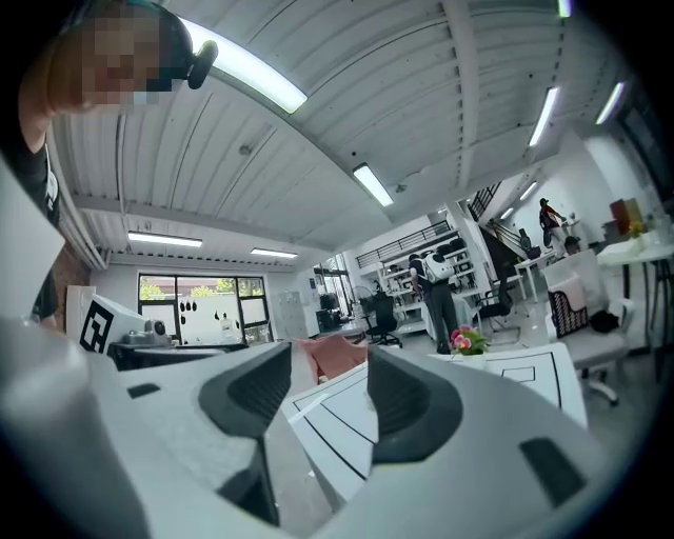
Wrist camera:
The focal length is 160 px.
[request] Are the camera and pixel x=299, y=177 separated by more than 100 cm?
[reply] yes
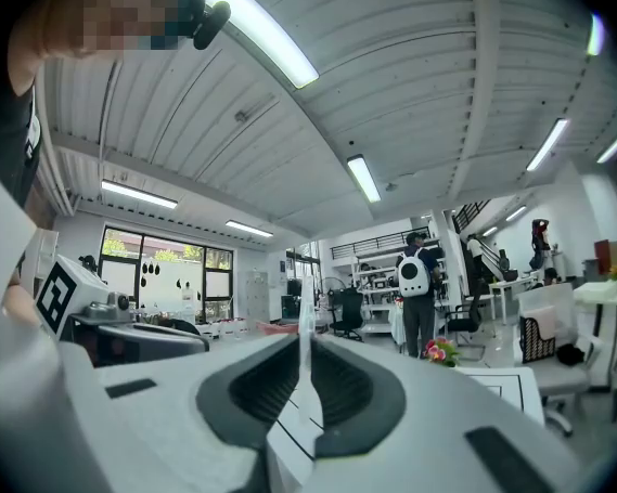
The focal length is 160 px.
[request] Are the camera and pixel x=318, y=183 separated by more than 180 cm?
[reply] yes
